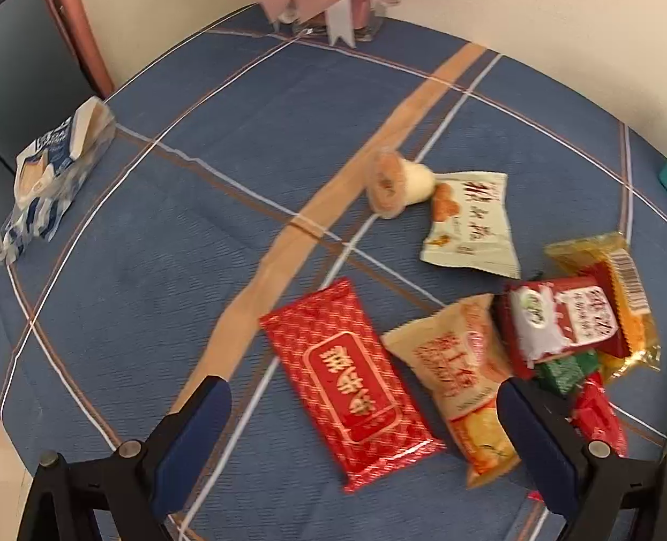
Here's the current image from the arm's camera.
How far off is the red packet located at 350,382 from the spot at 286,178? About 15.7cm.
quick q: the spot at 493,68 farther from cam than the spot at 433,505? Yes.
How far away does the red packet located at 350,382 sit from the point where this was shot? About 17.1cm.
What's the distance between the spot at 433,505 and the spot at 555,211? About 23.5cm.
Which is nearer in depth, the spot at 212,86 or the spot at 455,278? The spot at 455,278.
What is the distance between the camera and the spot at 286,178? About 24.5cm.
